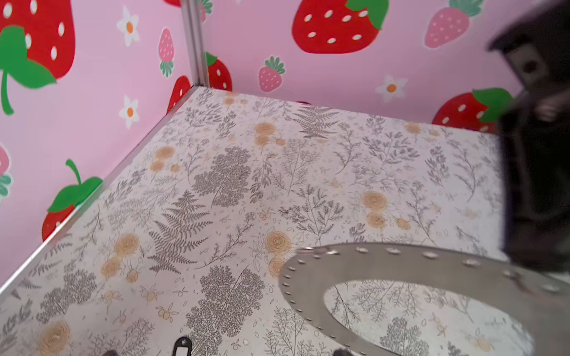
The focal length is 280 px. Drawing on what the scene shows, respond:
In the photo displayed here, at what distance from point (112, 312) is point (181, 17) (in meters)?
0.634

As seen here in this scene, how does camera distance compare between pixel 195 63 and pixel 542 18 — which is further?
pixel 195 63

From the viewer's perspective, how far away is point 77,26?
1.359 ft

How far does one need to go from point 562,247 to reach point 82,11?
0.583 metres

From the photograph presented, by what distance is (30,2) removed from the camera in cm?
34.1

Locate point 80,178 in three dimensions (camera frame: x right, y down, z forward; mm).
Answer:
(-376, -2, 456)

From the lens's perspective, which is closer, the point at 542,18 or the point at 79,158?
the point at 542,18

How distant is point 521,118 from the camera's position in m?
0.148

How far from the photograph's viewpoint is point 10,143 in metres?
0.336

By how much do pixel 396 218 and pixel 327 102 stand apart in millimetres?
375

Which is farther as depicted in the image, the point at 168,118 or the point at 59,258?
the point at 168,118

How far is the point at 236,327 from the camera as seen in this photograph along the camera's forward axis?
33.8 cm

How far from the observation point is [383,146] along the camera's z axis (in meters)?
0.612

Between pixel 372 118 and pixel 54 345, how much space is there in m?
0.682

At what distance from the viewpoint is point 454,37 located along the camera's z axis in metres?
0.628

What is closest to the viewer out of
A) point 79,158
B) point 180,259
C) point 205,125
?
point 180,259

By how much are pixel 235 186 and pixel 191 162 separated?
11.3 centimetres

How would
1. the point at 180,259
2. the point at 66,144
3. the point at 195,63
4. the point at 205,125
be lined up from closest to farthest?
the point at 180,259 → the point at 66,144 → the point at 205,125 → the point at 195,63

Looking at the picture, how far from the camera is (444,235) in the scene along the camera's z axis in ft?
1.545

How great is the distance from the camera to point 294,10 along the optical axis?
2.145 feet

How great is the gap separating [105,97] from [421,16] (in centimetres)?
61.0

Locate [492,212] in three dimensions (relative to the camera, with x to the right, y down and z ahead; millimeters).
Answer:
(313, 54, 511)

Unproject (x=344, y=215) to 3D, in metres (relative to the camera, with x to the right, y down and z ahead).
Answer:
(0.090, 0.059, 0.479)
